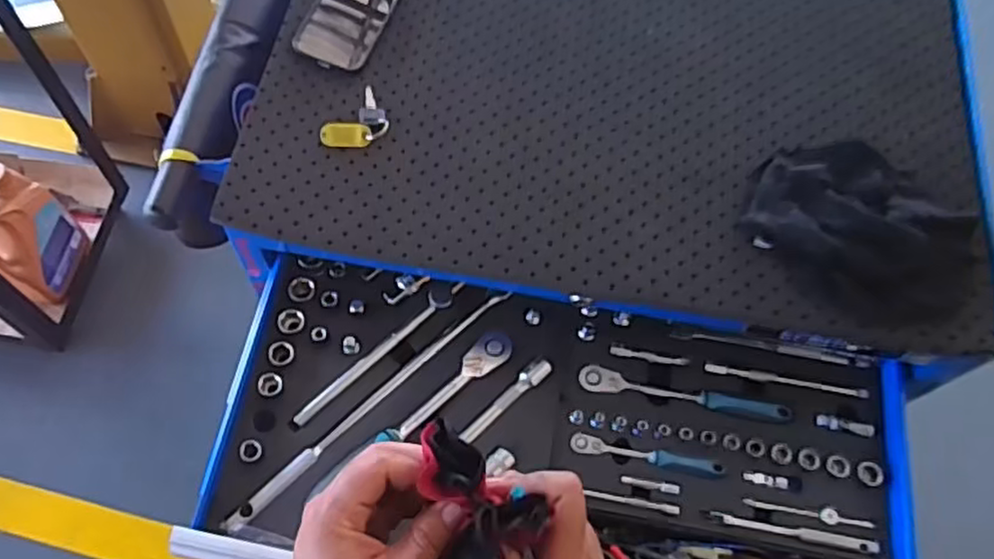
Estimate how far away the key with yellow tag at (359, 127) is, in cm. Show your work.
Endpoints: (321, 145), (376, 96)
Physical span ≈ 7.0 cm
Apparent span = sqrt((376 - 321)^2 + (145 - 96)^2) = 74 px
Focal length ≈ 700 px
Depth = focal length * physical span / apparent span = 700 * 7.0 / 74 = 66.2 cm
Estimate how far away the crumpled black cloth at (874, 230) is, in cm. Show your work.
Endpoints: (759, 163), (959, 299)
Physical span ≈ 20.6 cm
Apparent span = sqrt((959 - 759)^2 + (299 - 163)^2) = 242 px
Depth = focal length * physical span / apparent span = 700 * 20.6 / 242 = 59.6 cm
